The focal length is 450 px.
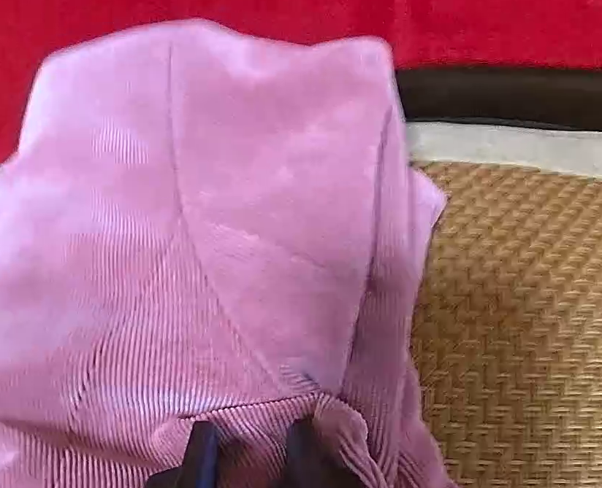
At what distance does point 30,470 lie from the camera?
0.10m

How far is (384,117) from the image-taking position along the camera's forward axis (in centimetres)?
20.1

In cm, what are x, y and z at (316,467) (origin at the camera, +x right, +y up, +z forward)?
(0.4, -4.7, 8.9)

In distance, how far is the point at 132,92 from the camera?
0.20 m

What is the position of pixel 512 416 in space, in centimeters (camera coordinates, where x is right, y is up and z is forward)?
(9.9, -7.4, 18.1)

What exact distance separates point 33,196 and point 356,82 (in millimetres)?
158

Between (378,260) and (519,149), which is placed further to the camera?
(519,149)

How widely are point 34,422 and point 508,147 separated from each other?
1.023 ft

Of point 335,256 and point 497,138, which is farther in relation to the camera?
point 497,138

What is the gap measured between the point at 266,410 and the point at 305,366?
0.02 m

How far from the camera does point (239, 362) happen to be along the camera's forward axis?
0.431ft

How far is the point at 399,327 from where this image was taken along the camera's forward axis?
0.473 feet

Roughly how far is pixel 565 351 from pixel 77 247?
0.23 m

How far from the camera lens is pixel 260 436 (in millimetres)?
113

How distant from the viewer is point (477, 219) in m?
0.25

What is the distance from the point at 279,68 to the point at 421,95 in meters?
0.16

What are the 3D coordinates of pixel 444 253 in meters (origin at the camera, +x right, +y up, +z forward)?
(0.079, -0.003, 0.241)

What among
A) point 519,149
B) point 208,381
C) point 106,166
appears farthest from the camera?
point 519,149

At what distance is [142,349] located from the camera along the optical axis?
0.14 meters

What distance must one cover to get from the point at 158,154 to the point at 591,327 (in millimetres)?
223

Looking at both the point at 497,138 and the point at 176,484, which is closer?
the point at 176,484

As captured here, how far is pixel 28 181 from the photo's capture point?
0.595 feet

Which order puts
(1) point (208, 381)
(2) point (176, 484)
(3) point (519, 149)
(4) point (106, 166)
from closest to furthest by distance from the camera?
1. (2) point (176, 484)
2. (1) point (208, 381)
3. (4) point (106, 166)
4. (3) point (519, 149)
